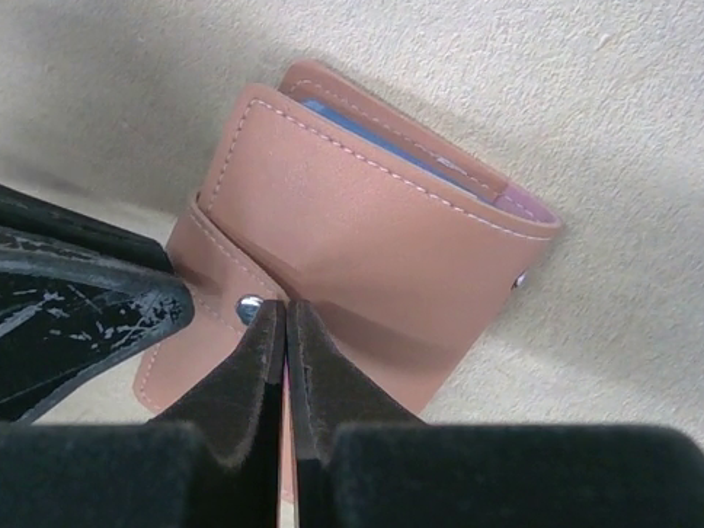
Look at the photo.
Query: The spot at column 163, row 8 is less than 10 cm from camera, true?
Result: No.
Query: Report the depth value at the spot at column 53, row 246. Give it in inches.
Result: Approximately 4.7 in.
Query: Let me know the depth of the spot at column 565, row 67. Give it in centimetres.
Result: Approximately 14.1 cm.
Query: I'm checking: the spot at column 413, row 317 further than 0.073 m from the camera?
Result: Yes.
